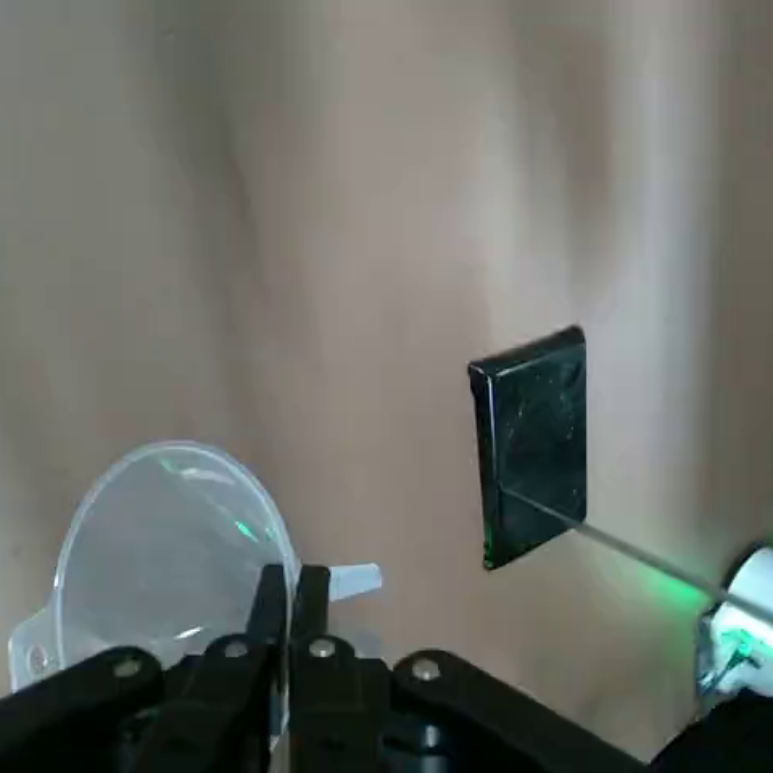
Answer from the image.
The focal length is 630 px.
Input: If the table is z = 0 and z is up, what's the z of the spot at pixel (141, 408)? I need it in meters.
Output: 0.00m
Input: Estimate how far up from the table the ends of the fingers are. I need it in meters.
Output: 0.27m
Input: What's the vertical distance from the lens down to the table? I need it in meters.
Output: 0.39m
